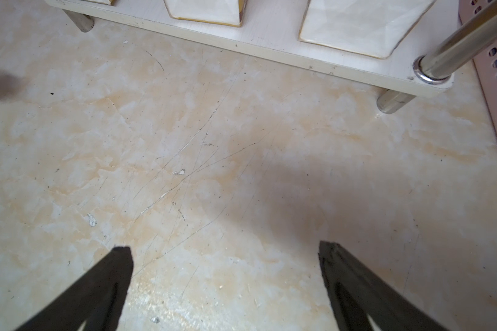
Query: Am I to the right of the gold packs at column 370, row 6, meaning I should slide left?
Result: No.
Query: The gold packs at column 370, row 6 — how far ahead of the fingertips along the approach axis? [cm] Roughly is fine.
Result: 13
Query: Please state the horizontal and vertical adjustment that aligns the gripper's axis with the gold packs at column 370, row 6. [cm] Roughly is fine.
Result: 11 to the right, 11 up
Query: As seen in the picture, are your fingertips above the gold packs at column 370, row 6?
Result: No.
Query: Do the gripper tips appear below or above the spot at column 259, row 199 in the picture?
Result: Below.
